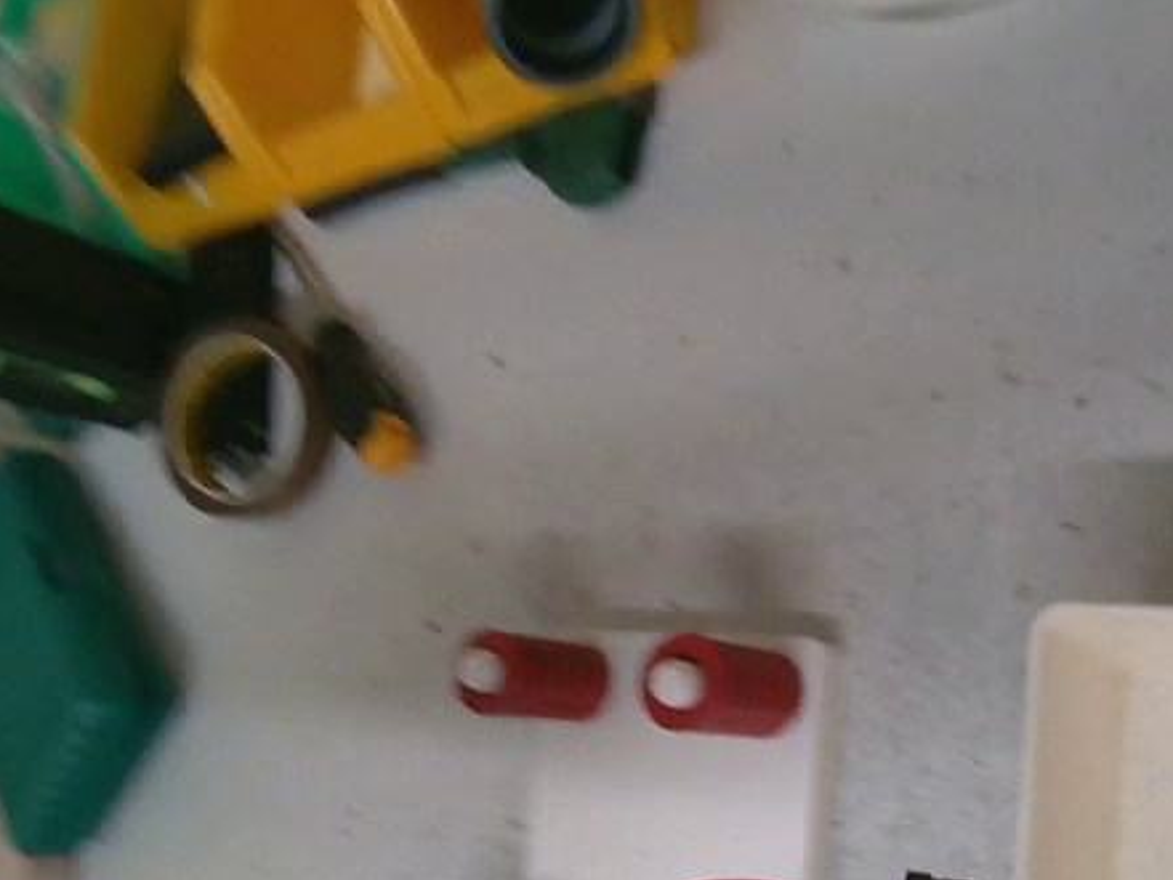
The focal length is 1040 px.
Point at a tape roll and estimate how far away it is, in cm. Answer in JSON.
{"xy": [219, 357], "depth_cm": 51.7}
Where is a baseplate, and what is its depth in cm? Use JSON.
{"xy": [645, 809], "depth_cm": 37.5}
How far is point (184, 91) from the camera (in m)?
0.531
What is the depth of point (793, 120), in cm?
39.4
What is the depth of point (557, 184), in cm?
43.1
